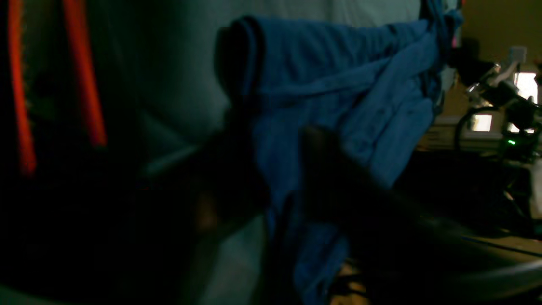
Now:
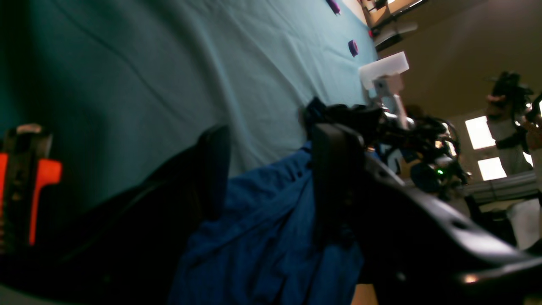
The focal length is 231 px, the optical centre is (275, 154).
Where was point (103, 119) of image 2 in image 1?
out of view
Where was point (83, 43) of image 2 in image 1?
out of view
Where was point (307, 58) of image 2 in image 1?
out of view
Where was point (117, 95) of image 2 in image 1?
out of view
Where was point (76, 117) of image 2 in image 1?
out of view
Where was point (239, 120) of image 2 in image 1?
out of view
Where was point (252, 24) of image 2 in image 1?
out of view
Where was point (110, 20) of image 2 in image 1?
out of view
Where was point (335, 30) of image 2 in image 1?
out of view
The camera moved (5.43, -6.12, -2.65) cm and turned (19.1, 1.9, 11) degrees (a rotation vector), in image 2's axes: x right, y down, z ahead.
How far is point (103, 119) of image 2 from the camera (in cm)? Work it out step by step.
Same point in image 1: out of view, so can't triangulate
Estimated depth ≈ 13.9 cm
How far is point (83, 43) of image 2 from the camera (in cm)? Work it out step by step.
Same point in image 1: out of view, so can't triangulate
Estimated depth ≈ 14.1 cm
